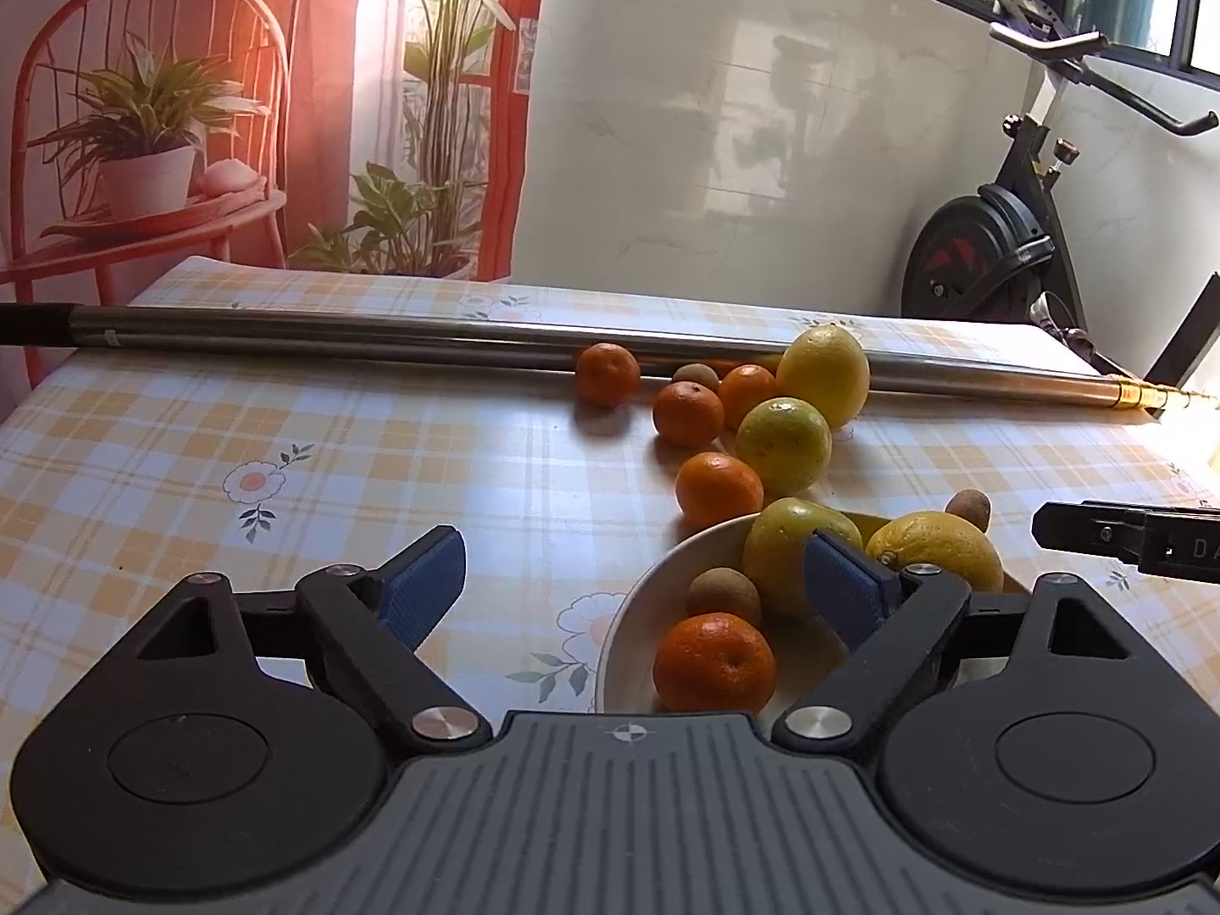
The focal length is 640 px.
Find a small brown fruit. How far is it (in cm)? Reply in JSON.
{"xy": [720, 591], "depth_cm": 21.2}
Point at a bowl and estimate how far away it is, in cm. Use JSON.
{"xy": [805, 649], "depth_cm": 22.0}
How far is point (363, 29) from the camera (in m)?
0.767
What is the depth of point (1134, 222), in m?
1.018
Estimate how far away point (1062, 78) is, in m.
0.929
